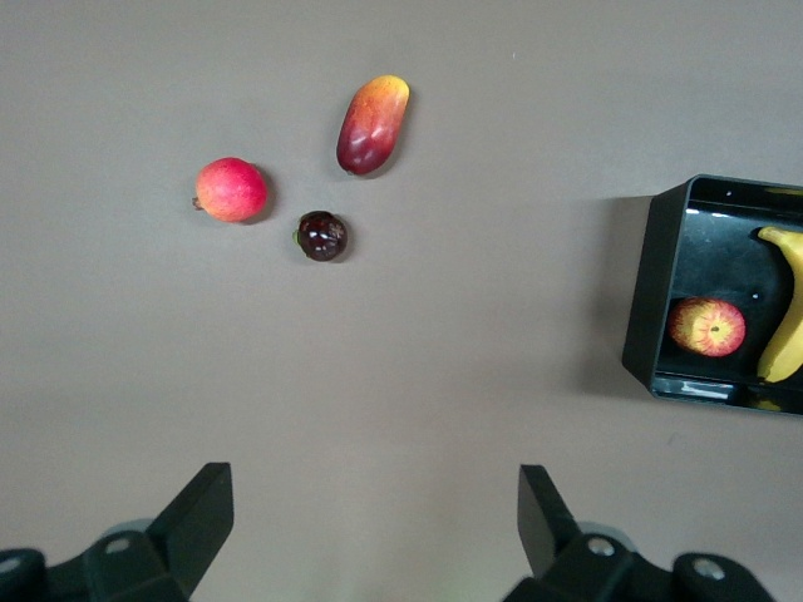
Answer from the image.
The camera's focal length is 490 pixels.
Check whether the width of the small dark round fruit at (321, 237) is under 3 centimeters.
A) No B) Yes

A

Measure how far the banana at (782, 358) and the small red apple at (707, 326) are from each other.
A) 20.8 centimeters B) 12.0 centimeters

B

What is the depth value of the banana at (782, 358)?
A) 124.0 centimeters B) 27.2 centimeters C) 12.7 centimeters D) 58.0 centimeters

D

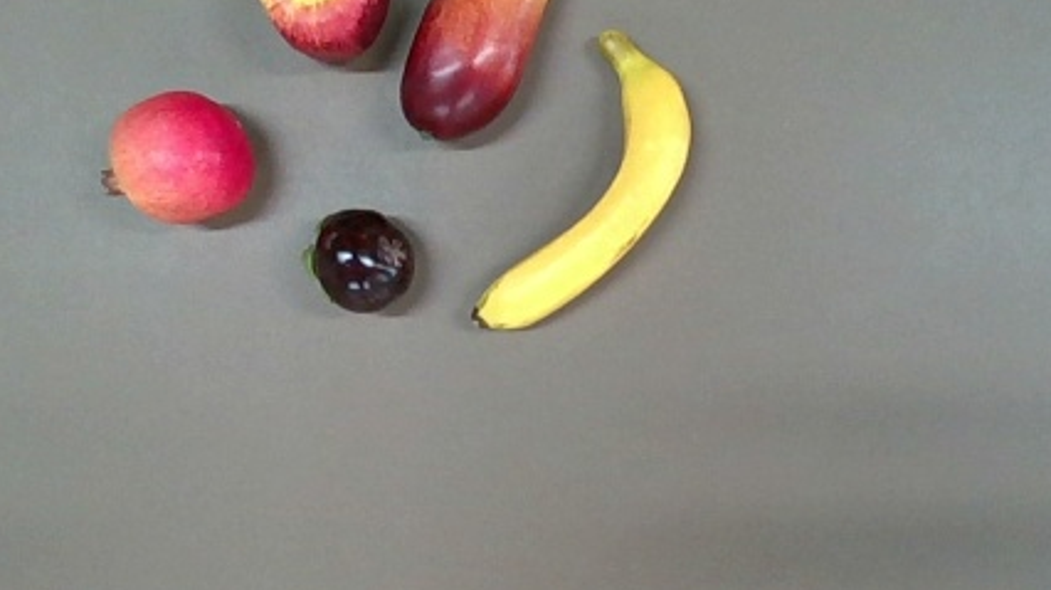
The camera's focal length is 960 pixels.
Check whether the width of the plain red round fruit at (181, 151) is under 10 centimeters.
A) Yes B) No

A

Measure how far the banana at (553, 277) and the plain red round fruit at (181, 151) are from each other.
A) 31.8 centimeters B) 22.2 centimeters C) 45.7 centimeters

B

What is the depth value of the small dark round fruit at (361, 257)?
A) 116.1 centimeters B) 55.0 centimeters C) 79.9 centimeters

B

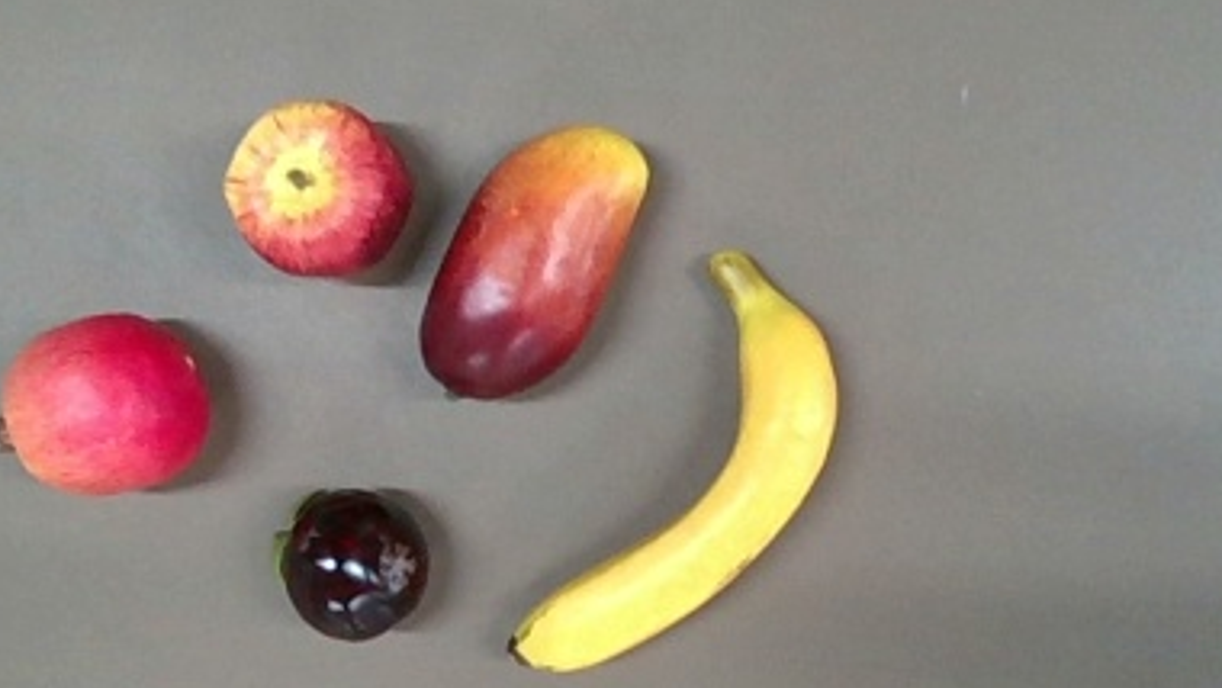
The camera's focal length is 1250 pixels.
Check whether the width of the apple at (313, 181) is under 5 centimeters.
A) Yes B) No

B

Measure how far the plain red round fruit at (107, 400) and the banana at (657, 583) are from each other.
A) 22.8 centimeters B) 14.5 centimeters C) 35.9 centimeters

A

What is the depth value of the banana at (657, 583)?
A) 50.2 centimeters B) 105.0 centimeters C) 151.8 centimeters D) 72.6 centimeters

A

